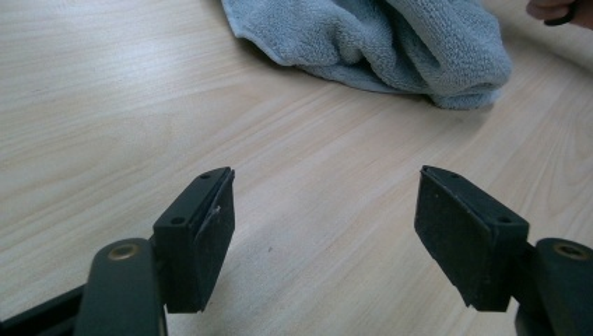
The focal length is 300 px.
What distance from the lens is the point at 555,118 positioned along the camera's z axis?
0.908 feet

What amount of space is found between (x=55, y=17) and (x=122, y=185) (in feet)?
0.47

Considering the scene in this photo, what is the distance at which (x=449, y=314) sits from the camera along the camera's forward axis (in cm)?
14.1

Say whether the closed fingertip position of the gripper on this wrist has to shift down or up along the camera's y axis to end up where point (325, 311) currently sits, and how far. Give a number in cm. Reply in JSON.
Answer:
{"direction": "down", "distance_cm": 5.4}

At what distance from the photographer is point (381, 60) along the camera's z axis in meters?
0.22

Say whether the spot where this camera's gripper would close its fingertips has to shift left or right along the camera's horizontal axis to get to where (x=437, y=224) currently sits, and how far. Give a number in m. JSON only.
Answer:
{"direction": "right", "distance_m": 0.032}

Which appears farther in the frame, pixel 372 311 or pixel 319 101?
pixel 319 101

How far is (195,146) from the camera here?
0.17 metres

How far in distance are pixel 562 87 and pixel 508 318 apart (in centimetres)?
29.3

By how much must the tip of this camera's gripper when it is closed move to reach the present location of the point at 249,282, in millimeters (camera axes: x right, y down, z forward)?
(-30, 42, 18)

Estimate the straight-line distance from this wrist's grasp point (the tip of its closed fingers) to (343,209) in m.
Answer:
0.06

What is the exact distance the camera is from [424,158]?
0.20 m

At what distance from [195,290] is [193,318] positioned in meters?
0.06

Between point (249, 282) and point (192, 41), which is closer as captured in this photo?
point (249, 282)

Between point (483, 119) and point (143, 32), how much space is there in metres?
0.27

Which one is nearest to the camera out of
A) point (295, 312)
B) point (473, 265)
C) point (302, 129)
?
point (473, 265)

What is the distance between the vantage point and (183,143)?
0.549 ft

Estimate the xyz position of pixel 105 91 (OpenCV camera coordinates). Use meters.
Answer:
(-0.111, -0.044, 0.174)

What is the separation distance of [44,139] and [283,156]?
0.395 feet

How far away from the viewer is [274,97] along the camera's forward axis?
0.678 ft

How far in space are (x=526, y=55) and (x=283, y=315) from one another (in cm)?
39.7

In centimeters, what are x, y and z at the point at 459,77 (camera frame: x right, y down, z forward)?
(11.2, -6.3, 20.9)

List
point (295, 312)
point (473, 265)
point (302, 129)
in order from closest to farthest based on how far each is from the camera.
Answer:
1. point (473, 265)
2. point (295, 312)
3. point (302, 129)

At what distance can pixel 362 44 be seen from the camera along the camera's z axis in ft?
0.70

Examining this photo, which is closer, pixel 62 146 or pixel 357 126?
pixel 62 146

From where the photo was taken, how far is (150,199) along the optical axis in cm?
14.5

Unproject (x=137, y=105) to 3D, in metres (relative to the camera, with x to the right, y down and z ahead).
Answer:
(-0.092, -0.036, 0.175)
